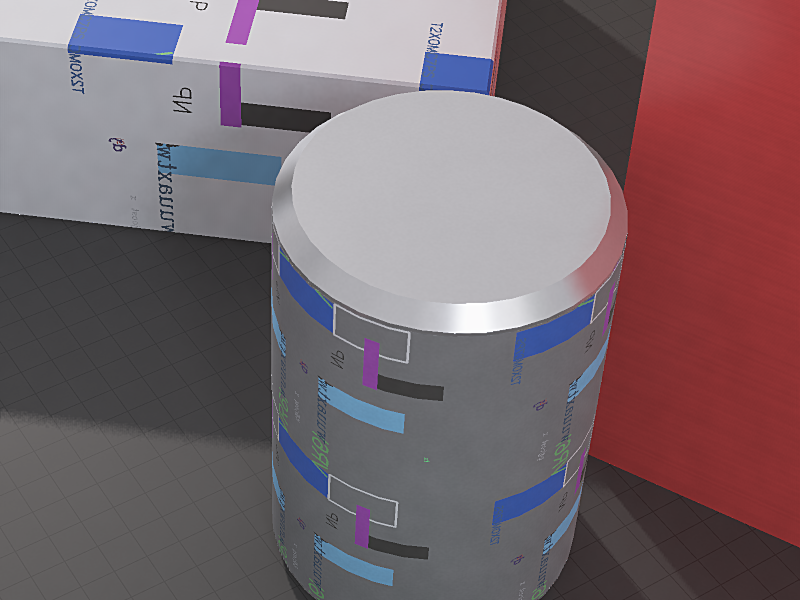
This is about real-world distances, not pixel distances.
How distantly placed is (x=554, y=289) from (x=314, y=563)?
103 mm

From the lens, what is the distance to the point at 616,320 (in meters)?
0.456

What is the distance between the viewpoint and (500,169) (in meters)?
0.400

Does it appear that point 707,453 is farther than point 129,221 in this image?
No

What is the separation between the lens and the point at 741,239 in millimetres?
420

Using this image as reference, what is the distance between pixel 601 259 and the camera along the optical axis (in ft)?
1.262

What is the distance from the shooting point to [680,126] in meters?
0.409

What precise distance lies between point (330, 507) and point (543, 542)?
0.166ft

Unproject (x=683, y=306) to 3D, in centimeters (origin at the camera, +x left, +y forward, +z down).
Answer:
(-6.5, 44.2, 0.2)

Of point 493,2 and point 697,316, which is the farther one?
point 493,2

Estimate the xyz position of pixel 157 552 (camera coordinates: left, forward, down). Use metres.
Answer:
(0.059, 0.463, 0.061)

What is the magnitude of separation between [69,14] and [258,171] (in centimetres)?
6.5

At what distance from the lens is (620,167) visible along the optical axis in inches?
22.50

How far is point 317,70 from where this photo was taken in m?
0.497

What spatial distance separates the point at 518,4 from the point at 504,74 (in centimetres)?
3.8

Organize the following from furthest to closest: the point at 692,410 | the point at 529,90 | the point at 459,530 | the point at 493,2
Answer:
the point at 529,90 > the point at 493,2 > the point at 692,410 > the point at 459,530

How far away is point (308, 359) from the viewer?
396 mm

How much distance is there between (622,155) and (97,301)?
165mm

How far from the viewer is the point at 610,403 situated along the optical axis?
0.475m

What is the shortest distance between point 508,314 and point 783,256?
0.255 feet

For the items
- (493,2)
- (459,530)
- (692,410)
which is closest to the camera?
(459,530)

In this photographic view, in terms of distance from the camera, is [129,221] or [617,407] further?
[129,221]

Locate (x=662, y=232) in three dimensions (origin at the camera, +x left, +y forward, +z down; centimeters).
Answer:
(-5.9, 43.1, -1.5)
